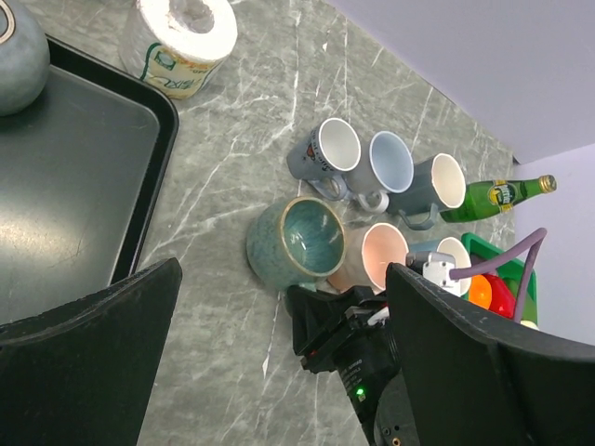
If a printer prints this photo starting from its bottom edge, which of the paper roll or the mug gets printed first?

the mug

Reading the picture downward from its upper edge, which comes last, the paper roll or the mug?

the mug

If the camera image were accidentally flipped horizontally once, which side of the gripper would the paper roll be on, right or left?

right

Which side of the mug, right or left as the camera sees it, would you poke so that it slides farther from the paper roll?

left

